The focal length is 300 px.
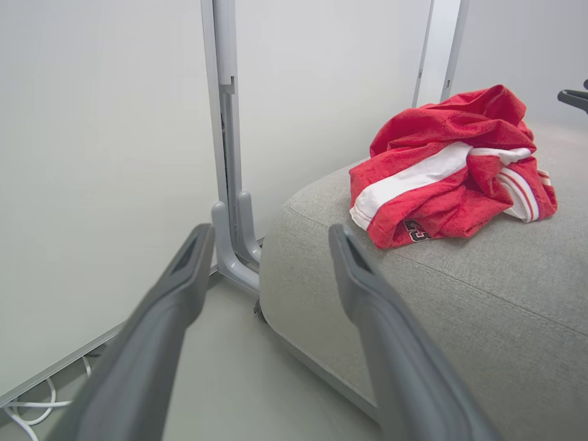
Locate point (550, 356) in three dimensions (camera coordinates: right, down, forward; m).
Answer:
(0.221, 0.117, 0.261)

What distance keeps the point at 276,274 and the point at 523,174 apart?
13.66 inches

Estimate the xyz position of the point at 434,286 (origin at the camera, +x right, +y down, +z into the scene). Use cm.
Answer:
(14.6, 6.9, 32.0)

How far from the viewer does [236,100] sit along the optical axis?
626 mm

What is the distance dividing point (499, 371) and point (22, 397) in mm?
742

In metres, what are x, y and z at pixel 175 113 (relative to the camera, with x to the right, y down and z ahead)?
(-0.215, -0.196, 0.530)

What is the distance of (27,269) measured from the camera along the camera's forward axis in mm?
420

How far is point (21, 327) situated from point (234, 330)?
0.380m

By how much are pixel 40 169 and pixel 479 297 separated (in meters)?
0.562

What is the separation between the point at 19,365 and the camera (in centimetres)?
44.9

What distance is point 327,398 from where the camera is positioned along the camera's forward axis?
1.796 ft

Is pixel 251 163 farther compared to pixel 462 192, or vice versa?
pixel 251 163

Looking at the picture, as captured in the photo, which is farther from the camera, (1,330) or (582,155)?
(582,155)

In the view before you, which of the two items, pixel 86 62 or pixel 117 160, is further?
pixel 117 160

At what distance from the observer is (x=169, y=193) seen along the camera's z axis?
574mm

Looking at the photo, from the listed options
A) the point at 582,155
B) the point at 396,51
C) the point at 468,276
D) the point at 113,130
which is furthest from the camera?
the point at 396,51

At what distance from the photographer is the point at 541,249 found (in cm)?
31.4

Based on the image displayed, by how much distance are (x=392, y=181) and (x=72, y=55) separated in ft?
1.498

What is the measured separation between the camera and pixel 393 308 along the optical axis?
2.61 inches

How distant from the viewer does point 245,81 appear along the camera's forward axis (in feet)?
2.068

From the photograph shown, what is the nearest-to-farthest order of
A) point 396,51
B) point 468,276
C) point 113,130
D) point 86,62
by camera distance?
point 468,276 < point 86,62 < point 113,130 < point 396,51

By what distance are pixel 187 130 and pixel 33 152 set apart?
24.7cm

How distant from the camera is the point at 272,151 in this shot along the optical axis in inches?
30.41
